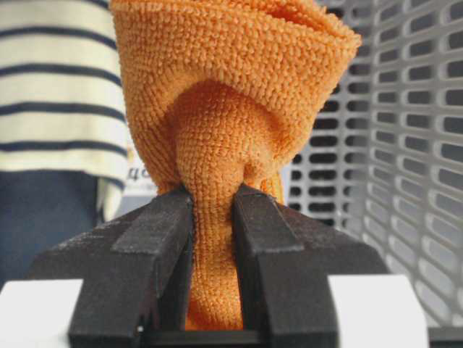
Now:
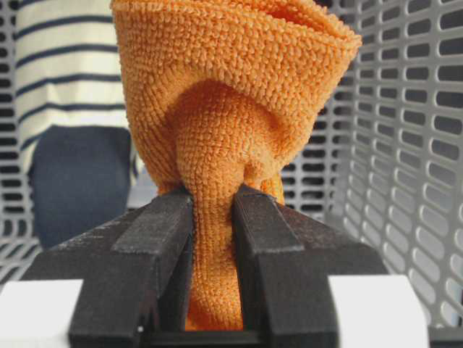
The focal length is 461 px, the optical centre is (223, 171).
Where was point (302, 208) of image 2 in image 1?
hidden
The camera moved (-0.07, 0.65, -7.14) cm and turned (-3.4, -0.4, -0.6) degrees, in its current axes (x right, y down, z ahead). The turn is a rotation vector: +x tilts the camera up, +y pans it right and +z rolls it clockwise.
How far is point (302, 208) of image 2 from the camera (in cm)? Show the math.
In image 1: hidden, so can't triangulate
Depth by eye ≈ 49.9 cm
